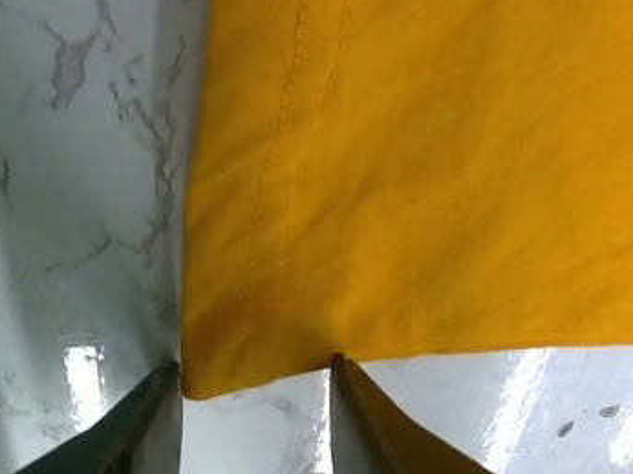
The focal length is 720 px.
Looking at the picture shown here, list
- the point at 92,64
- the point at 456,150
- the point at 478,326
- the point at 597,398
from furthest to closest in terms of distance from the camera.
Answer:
the point at 597,398, the point at 478,326, the point at 456,150, the point at 92,64

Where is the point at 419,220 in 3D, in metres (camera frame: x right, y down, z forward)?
(0.019, -0.003, 0.139)

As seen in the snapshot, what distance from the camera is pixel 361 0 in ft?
0.372

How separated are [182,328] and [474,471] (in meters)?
0.065

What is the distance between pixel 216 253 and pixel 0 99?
4.4 centimetres

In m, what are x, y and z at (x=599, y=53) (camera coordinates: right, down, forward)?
(0.048, -0.031, 0.129)

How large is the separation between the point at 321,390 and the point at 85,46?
0.295 ft

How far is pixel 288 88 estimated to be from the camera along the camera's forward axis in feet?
0.385

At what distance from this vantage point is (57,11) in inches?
4.11

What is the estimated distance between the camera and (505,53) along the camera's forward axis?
0.410 ft

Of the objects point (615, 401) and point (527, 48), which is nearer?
point (527, 48)

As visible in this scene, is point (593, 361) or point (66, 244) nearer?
point (66, 244)

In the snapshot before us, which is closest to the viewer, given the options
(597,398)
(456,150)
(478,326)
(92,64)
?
(92,64)

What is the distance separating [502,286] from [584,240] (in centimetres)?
1.9

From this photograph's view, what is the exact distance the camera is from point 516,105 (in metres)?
0.131

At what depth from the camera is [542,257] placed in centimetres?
15.1

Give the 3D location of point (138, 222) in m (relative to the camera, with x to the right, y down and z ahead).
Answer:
(-0.032, -0.003, 0.126)

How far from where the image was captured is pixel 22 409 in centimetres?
14.3

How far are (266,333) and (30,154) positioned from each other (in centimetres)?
5.6

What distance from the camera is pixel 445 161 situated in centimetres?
13.3

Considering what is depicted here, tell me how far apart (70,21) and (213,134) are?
0.027 m

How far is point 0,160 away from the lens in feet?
0.374

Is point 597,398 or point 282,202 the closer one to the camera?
point 282,202
